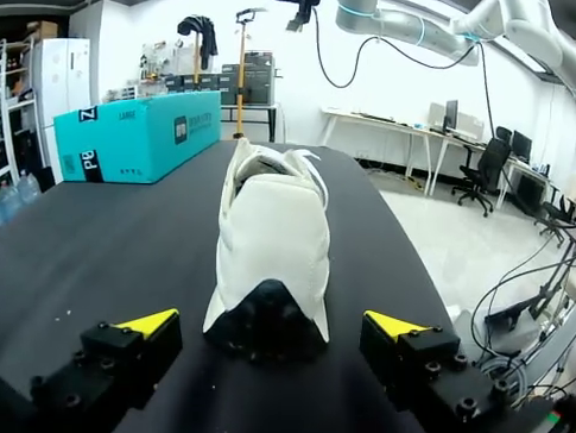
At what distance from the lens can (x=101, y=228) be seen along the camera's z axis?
0.867ft

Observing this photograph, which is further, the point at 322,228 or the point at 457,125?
the point at 457,125

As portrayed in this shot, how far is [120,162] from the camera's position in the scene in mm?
379

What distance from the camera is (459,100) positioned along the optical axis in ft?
8.923

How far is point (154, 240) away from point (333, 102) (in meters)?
3.112

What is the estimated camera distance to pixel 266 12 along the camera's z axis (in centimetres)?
221.5

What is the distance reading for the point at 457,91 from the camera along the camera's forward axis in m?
2.652

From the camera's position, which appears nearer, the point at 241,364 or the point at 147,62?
the point at 241,364

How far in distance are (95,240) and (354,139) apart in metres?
3.330

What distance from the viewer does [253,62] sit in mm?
2386

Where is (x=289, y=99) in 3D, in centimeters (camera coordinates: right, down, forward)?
(3.2, -147.0, 290.4)

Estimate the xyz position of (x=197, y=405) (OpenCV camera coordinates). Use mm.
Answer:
(-53, 116, 114)

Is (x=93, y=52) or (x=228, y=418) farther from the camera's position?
(x=93, y=52)

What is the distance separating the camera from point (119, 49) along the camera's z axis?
234.7 cm

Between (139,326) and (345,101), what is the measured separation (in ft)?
10.766

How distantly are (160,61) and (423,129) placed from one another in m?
3.532

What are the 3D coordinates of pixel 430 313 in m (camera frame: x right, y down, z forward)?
(0.137, 0.090, 0.198)

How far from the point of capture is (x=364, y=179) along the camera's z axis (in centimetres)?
51.2

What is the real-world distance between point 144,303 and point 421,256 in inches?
70.76

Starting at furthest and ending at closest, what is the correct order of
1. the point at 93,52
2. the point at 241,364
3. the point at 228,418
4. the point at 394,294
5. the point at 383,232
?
the point at 93,52 → the point at 383,232 → the point at 394,294 → the point at 241,364 → the point at 228,418

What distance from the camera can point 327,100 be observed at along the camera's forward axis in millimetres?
2890

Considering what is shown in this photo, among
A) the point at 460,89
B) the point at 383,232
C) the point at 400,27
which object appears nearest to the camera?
the point at 383,232

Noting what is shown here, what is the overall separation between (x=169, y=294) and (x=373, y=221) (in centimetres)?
28.0
